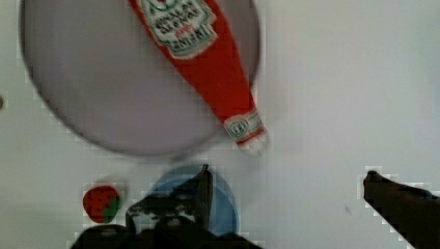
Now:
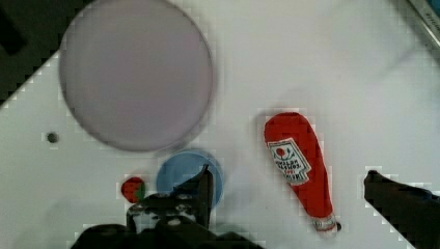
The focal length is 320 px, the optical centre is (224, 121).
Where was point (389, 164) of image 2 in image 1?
hidden
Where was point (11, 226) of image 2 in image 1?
out of view
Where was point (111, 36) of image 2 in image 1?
out of view
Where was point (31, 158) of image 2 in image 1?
out of view
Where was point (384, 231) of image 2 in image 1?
out of view
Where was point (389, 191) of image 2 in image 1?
on the gripper
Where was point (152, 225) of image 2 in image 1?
on the gripper
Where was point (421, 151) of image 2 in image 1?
out of view
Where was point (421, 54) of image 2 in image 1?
out of view
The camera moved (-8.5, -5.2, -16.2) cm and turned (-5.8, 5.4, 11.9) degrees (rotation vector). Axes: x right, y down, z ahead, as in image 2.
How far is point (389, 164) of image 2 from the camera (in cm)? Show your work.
Same point in image 1: hidden, so can't triangulate
Depth ≈ 51.7 cm
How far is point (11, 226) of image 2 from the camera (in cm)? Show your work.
Same point in image 1: out of view, so can't triangulate
Depth ≈ 47.6 cm
